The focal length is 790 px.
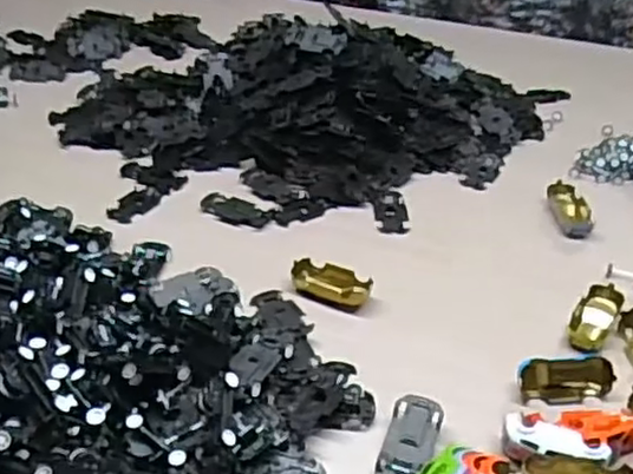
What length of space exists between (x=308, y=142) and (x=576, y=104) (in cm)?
34.2

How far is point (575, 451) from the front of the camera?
0.47 meters

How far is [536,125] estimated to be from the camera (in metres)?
0.84

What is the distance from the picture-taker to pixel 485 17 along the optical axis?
2182mm

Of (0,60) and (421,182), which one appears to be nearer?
(421,182)

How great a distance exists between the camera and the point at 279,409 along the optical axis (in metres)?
0.51

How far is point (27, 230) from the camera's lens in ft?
1.99

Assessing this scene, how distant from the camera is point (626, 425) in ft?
1.59

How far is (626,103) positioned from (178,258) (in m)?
0.55

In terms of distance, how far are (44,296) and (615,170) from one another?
21.50 inches

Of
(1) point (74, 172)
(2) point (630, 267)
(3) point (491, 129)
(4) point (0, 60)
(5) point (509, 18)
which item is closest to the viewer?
(2) point (630, 267)

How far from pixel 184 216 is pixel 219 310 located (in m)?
0.16

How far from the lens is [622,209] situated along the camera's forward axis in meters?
0.73

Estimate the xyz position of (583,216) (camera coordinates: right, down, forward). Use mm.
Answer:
(236, -18, 699)

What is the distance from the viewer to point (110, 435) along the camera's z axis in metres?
0.46

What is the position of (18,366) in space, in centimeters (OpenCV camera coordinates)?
(-16.1, 7.0, 42.3)

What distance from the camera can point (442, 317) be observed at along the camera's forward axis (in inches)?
23.41

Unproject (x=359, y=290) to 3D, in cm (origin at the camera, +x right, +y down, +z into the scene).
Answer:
(3.3, 4.1, 60.4)

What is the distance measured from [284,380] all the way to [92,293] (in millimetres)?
150

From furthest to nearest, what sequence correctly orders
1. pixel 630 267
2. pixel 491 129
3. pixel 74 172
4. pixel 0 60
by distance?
pixel 0 60, pixel 491 129, pixel 74 172, pixel 630 267

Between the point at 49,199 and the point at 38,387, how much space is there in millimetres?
317

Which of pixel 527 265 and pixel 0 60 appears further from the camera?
pixel 0 60

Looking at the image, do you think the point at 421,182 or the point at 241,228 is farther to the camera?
the point at 421,182
